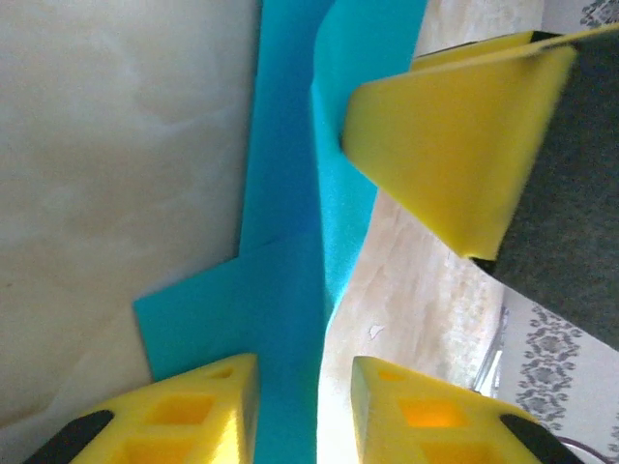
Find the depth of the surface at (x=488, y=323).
48.4 cm

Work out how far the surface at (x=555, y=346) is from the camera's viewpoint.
59.6 cm

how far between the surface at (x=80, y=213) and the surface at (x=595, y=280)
8.6 cm

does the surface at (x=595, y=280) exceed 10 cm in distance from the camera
no

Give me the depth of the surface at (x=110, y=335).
7.0 cm

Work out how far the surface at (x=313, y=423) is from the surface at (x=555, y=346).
65.2 cm

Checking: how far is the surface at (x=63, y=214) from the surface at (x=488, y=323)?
51.8 cm

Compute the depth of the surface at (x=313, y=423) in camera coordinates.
9.5 cm

